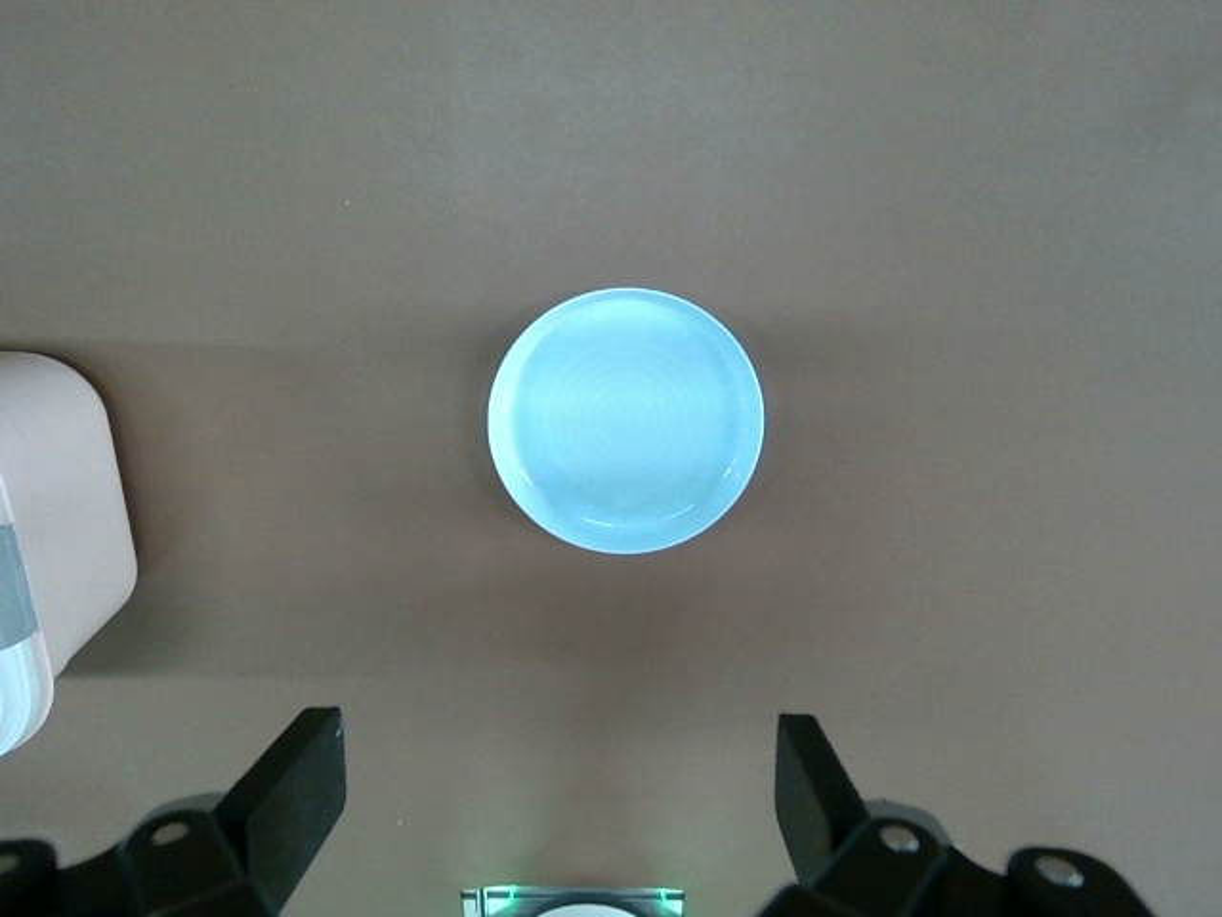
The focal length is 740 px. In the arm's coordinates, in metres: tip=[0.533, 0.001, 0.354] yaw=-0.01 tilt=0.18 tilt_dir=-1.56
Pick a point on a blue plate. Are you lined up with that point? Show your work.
Blue plate: pixel (625, 423)
Spot straight below the gripper: (591, 396)
Gap right in the picture ~ 0.023 m
Gap up in the picture ~ -0.019 m
Picture right, in the arm's axes = (cos(yaw), sin(yaw)) = (cos(-0.01), sin(-0.01)) = (1.000, -0.010)
Picture up, in the arm's axes = (-sin(yaw), cos(yaw)) = (0.010, 1.000)
Move = gap right * picture right + gap up * picture up = 0.023 * (1.000, -0.010) + (-0.019) * (0.010, 1.000) = (0.023, -0.019) m
New position = tip + move = (0.533, 0.001) + (0.023, -0.019) = (0.556, -0.018) m
Distance to move = sqrt(0.023**2 + (-0.019)**2) = 0.030 m
Lined up (within 0.02 m)? 0.030 >= 0.02, so no
